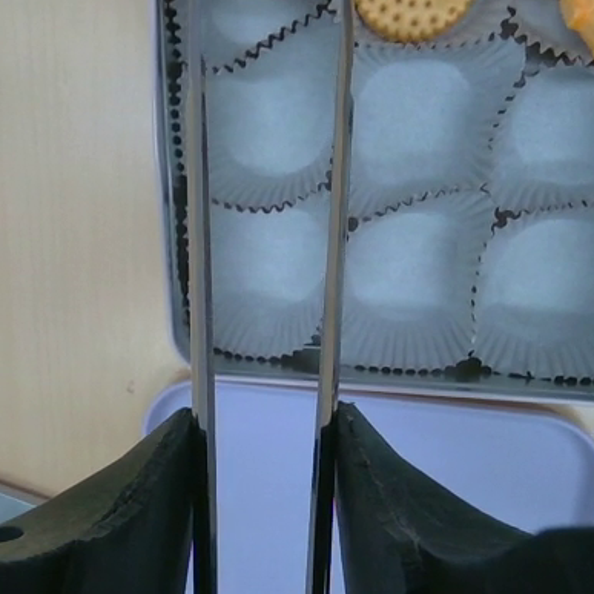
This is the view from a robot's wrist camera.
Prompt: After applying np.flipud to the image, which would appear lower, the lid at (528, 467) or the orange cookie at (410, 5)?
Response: The orange cookie

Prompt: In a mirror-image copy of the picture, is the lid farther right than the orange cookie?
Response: No

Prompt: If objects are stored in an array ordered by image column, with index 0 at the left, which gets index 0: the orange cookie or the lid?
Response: The orange cookie

